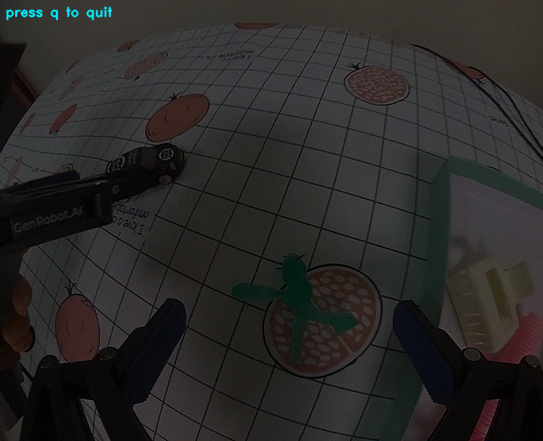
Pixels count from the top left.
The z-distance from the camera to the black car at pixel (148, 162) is 170 mm.
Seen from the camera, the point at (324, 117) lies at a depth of 192 mm.
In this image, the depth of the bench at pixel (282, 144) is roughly 186 mm.
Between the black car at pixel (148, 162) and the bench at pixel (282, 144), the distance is 104 mm.
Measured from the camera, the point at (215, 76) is 240 mm away.
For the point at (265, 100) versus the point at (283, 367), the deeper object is the point at (265, 100).
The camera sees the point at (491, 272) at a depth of 99 mm.
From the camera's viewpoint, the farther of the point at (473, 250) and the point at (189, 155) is the point at (189, 155).
